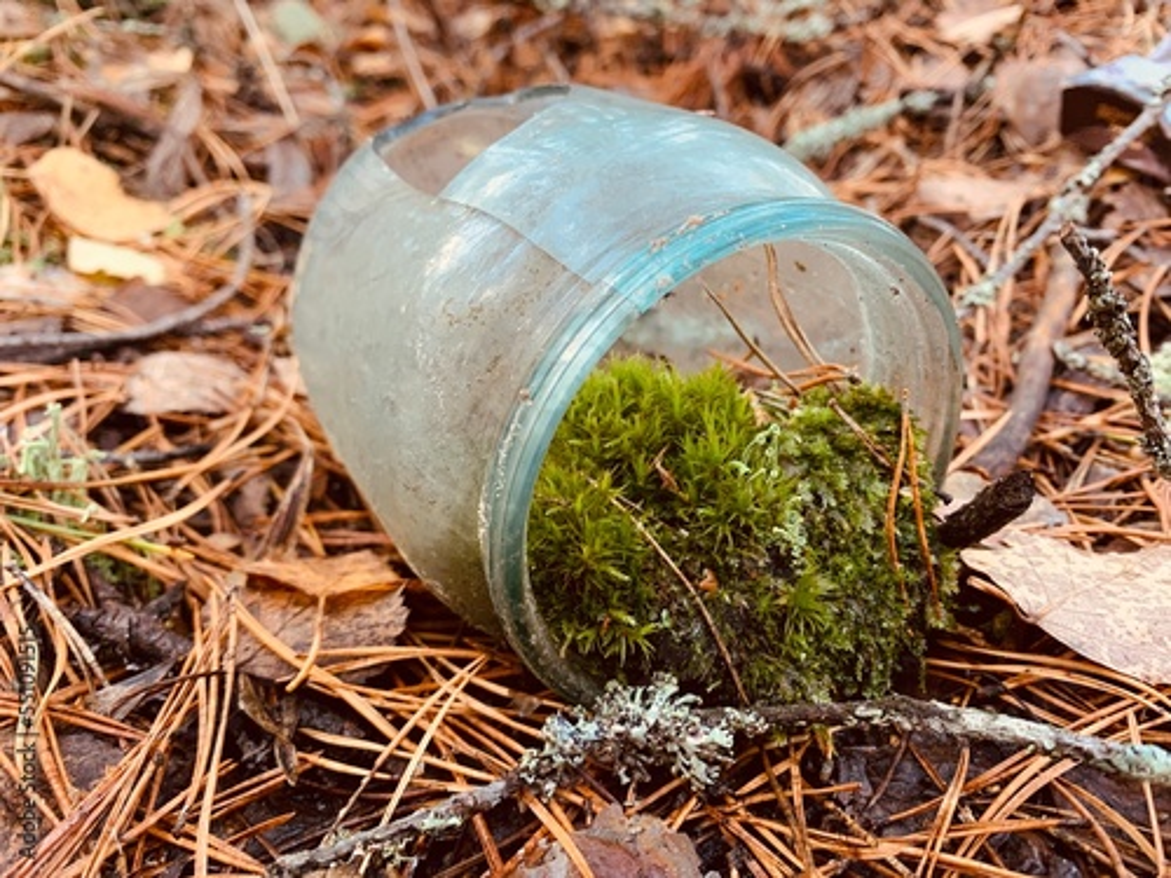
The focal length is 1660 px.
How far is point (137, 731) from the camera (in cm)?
27.8
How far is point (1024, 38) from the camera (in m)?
0.437
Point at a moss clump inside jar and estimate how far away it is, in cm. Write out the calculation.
Pixel: (738, 534)
Opposite edges: (532, 502), (954, 572)
Size in pixels = √((954 − 532)² + (572 − 502)²) = 428 px
Physical size ≈ 7.1 cm
Depth = focal length × physical size / size in pixels = 1660 × 7.1 / 428 = 27.5 cm
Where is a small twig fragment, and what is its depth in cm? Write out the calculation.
Pixel: (987, 511)
Opposite edges: (940, 542), (1031, 481)
Size in pixels = √((1031 − 940)² + (542 − 481)²) = 110 px
Physical size ≈ 1.8 cm
Depth = focal length × physical size / size in pixels = 1660 × 1.8 / 110 = 27.2 cm
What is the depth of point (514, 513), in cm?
25.8
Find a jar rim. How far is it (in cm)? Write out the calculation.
Pixel: (598, 345)
Opposite edges: (485, 551), (846, 204)
Size in pixels = √((846 − 485)² + (551 − 204)²) = 501 px
Physical size ≈ 7.8 cm
Depth = focal length × physical size / size in pixels = 1660 × 7.8 / 501 = 25.8 cm
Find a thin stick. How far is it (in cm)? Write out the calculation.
Pixel: (919, 502)
Opposite edges: (902, 392), (935, 609)
Size in pixels = √((935 − 902)² + (609 − 392)²) = 219 px
Physical size ≈ 3.8 cm
Depth = focal length × physical size / size in pixels = 1660 × 3.8 / 219 = 28.8 cm
